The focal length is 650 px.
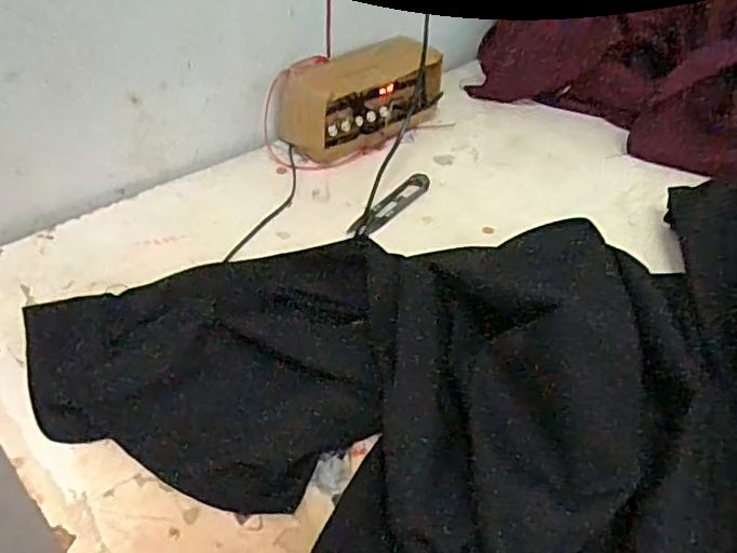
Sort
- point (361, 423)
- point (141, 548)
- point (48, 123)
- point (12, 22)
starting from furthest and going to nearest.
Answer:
point (48, 123) → point (12, 22) → point (361, 423) → point (141, 548)

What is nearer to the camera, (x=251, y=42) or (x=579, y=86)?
(x=251, y=42)

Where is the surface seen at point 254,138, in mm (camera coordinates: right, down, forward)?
(-120, -145, 686)

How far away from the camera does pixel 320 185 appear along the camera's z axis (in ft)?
2.136

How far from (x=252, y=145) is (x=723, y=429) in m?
0.500

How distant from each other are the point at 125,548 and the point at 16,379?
0.156 metres

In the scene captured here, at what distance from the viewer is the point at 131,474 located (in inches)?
15.96

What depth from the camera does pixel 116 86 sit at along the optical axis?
0.568 metres

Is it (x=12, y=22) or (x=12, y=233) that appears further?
(x=12, y=233)

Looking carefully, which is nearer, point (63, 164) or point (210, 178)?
point (63, 164)

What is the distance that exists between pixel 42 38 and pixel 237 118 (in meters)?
0.198

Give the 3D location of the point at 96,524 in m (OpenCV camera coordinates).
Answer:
(-0.158, 0.144, 0.379)

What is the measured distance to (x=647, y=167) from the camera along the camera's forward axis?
678 mm

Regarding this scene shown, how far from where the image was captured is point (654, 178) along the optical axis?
66.6 cm

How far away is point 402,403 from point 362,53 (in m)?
0.455

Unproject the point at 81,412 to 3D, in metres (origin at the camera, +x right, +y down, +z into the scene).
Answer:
(-0.190, 0.090, 0.432)

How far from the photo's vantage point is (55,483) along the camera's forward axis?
400 mm

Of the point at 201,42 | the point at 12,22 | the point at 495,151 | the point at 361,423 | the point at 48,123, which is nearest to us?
the point at 361,423

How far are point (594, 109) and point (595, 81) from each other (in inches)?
1.26

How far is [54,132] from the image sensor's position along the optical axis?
0.557 m

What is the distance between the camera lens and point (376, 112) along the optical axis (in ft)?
2.318

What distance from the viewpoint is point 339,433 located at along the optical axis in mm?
424

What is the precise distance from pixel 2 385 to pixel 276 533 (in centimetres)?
22.0
